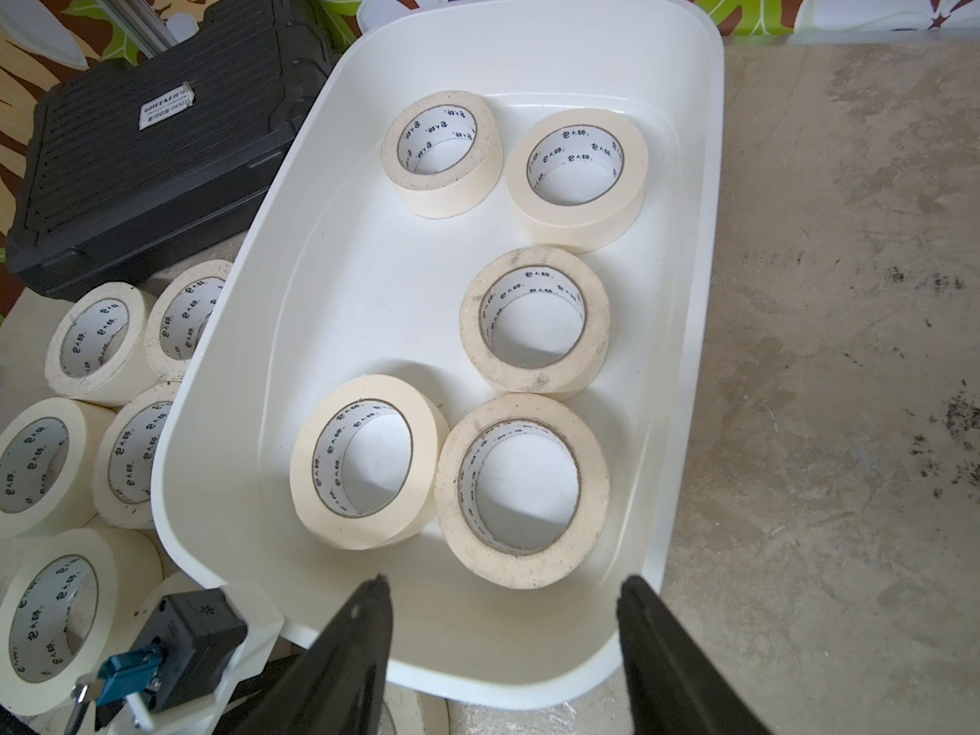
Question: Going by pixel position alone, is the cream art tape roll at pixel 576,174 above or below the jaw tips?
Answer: In the picture, the cream art tape roll at pixel 576,174 is above the jaw tips.

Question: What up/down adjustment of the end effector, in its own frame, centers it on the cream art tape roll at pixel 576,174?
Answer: The gripper should go 6.5 cm up.

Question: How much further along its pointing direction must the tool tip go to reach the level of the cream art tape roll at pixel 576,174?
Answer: Looks like 36.0 cm.

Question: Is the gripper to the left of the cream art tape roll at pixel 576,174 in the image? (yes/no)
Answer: Yes

